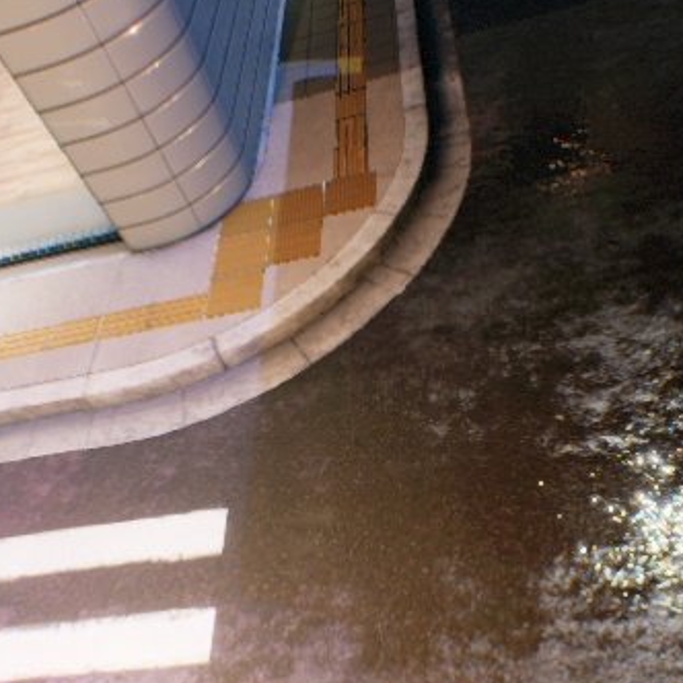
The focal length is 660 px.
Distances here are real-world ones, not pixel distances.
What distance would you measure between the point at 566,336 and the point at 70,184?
582cm

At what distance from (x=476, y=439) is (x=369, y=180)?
2922 mm

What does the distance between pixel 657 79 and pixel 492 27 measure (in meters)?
2.20

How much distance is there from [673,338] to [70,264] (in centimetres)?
546

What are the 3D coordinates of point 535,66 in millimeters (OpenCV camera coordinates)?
(2011, -2730, 7192)

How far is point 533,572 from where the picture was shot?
11.9ft

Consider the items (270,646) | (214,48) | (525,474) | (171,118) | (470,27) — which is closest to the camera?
(270,646)

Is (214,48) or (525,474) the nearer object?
(525,474)

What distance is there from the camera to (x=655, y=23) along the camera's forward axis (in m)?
7.11

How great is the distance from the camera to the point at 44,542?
478cm

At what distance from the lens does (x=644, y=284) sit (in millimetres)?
4847

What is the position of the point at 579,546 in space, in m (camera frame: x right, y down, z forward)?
(1.39, 1.21, 3.65)

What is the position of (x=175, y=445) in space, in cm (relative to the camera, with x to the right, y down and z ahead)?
(-127, 83, 507)

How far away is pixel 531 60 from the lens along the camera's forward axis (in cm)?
729

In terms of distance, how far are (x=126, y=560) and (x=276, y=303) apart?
2.31 meters

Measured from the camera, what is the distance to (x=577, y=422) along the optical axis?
13.8 feet

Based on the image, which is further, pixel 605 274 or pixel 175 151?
pixel 175 151

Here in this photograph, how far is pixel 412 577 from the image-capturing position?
3.80 m

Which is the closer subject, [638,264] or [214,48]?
[638,264]

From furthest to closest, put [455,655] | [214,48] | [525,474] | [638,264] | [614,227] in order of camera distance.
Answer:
[214,48]
[614,227]
[638,264]
[525,474]
[455,655]

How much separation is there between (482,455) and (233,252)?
3.07m

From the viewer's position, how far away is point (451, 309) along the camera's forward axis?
5.22m

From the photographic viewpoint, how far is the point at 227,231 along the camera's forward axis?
637 centimetres
